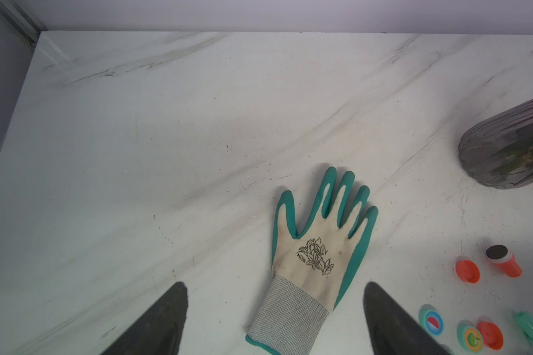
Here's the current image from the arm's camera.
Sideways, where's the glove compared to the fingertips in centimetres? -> right 4.7
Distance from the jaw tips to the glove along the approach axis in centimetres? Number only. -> 13.2
